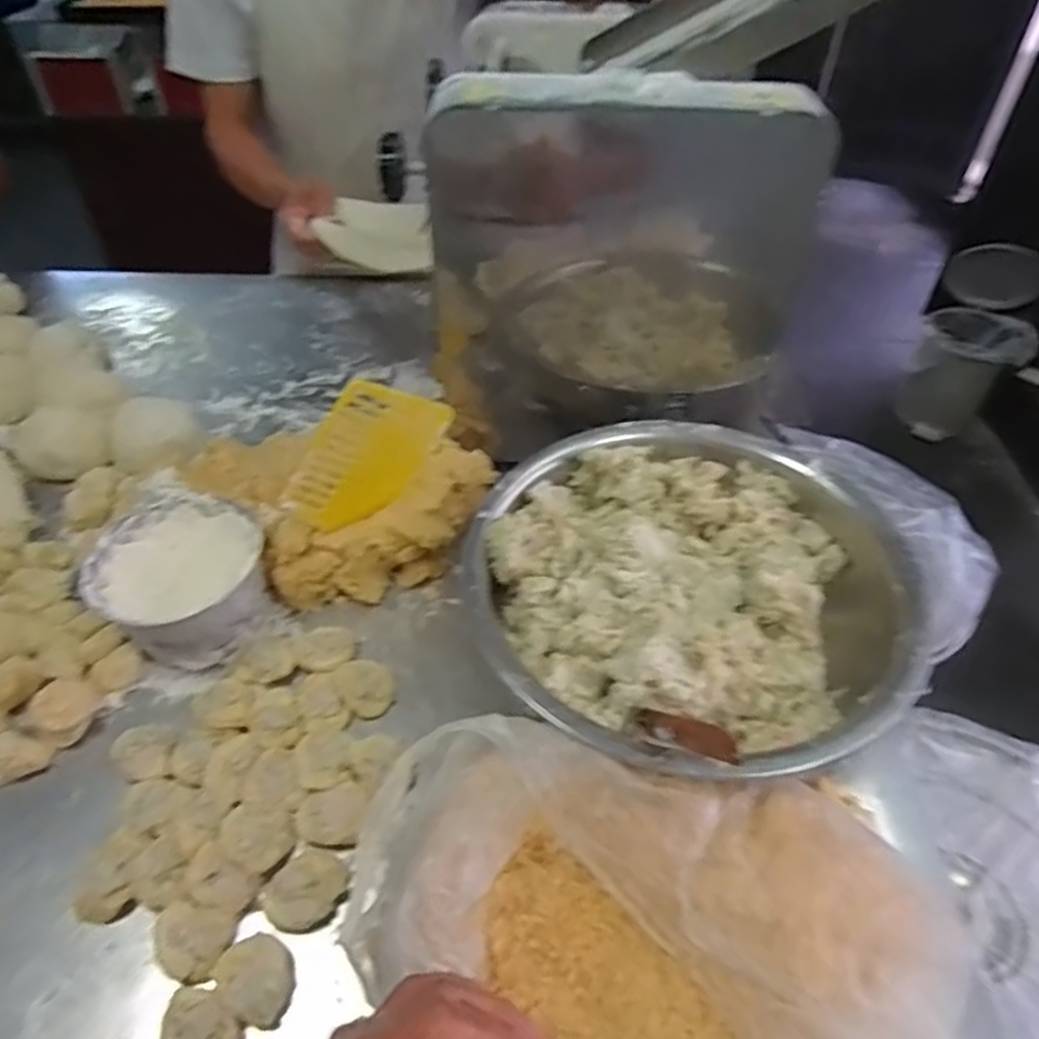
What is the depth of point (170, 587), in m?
0.667
